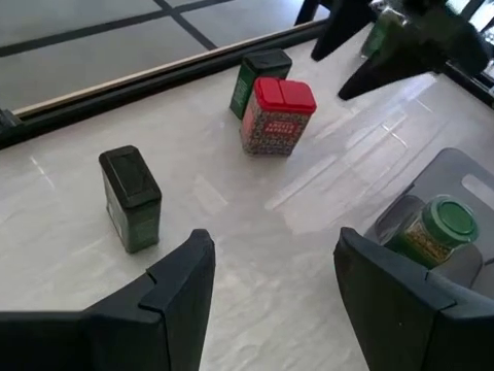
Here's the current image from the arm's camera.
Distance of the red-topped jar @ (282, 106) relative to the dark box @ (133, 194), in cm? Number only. 18.8
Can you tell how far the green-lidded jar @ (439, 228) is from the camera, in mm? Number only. 263
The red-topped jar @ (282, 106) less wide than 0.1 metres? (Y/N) Y.
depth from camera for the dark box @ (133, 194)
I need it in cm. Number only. 24.7
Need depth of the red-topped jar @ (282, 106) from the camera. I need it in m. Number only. 0.355
